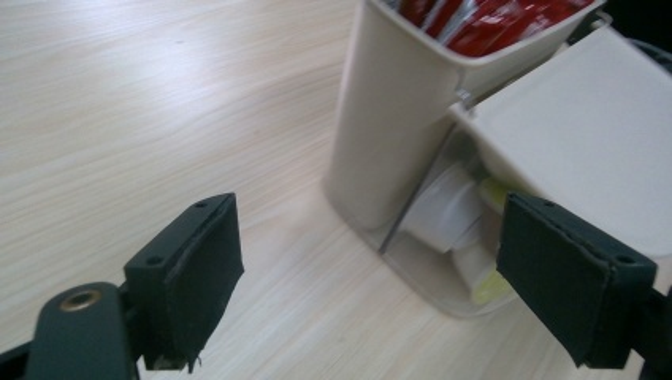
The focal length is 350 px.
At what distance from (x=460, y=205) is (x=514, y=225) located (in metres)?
0.10

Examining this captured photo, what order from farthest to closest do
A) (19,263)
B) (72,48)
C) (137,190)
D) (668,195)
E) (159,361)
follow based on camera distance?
1. (72,48)
2. (137,190)
3. (19,263)
4. (668,195)
5. (159,361)

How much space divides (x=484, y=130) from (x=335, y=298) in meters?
0.13

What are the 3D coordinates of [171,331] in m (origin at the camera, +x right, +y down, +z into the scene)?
(-0.030, 0.026, 0.063)

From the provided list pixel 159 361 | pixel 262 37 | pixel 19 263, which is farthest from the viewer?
pixel 262 37

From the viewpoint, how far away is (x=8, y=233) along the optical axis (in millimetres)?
191

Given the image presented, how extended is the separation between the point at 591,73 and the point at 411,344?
0.562 ft

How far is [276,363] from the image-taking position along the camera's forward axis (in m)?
0.18

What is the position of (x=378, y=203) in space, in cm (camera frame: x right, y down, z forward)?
(2.4, 0.7, 19.6)

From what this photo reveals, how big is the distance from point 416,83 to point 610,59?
127 millimetres

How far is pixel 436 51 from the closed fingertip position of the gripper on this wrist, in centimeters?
6.4

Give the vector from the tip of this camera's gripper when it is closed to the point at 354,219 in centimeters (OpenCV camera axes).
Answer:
(0.2, 1.2, 11.2)

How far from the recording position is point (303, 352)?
0.596ft

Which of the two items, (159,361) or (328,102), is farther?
(328,102)

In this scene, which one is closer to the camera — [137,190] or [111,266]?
[111,266]

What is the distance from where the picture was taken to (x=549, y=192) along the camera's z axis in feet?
0.39

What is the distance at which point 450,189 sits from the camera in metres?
0.18

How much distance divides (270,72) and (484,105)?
0.24 m

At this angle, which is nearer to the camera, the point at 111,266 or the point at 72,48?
the point at 111,266

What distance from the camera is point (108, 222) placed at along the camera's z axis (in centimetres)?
20.5

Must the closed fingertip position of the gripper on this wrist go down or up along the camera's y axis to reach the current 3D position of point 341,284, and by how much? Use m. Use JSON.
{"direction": "down", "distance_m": 0.049}

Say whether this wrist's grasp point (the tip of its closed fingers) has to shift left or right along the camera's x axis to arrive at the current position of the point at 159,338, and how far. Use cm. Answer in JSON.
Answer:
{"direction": "left", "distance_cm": 4.3}

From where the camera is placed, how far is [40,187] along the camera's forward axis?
8.29 inches

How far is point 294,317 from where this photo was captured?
19.1cm

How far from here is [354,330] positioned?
193 millimetres

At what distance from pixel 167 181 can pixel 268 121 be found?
0.304 ft

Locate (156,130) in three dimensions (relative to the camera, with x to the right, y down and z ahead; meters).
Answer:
(-0.133, -0.044, 0.253)
